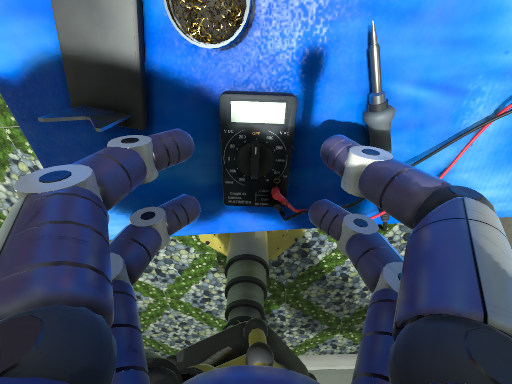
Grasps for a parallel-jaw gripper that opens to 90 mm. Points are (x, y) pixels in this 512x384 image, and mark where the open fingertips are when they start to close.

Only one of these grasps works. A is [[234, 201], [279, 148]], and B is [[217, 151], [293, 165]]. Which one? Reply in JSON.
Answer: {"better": "B", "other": "finger_hits_object"}

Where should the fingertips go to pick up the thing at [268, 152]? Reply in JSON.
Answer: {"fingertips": [[217, 156], [294, 158]]}

